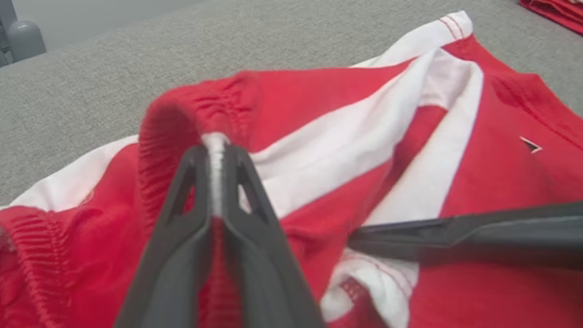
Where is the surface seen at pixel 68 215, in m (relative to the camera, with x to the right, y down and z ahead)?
(-0.082, 0.020, 0.149)

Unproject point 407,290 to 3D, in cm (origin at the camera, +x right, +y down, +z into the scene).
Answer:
(3.5, 3.8, 14.1)

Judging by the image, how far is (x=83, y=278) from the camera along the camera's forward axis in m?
0.142

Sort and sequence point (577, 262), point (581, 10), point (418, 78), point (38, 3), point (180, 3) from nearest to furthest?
point (577, 262) < point (418, 78) < point (581, 10) < point (38, 3) < point (180, 3)

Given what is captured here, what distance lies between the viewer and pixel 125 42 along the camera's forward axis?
0.284 metres

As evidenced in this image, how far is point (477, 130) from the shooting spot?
0.596 feet

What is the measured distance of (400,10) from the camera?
13.59 inches

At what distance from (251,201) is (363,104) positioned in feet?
0.293

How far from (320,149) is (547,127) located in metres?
0.158

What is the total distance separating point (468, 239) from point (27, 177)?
0.181 meters

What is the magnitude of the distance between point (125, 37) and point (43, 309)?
0.712 feet

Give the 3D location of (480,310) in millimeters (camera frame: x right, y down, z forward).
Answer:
(59, 46, 148)

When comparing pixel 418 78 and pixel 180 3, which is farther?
pixel 180 3

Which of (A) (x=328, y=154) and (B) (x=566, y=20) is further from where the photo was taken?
(B) (x=566, y=20)

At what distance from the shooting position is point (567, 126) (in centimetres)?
24.5

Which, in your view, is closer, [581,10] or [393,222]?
[393,222]

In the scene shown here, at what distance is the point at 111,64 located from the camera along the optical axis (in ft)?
0.851

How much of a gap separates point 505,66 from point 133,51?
0.237m

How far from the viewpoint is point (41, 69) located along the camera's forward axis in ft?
0.817

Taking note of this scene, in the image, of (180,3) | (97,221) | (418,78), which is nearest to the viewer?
(97,221)

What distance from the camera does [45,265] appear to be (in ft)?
0.445

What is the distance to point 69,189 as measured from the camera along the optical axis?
159 millimetres

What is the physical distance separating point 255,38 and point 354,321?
0.214 m
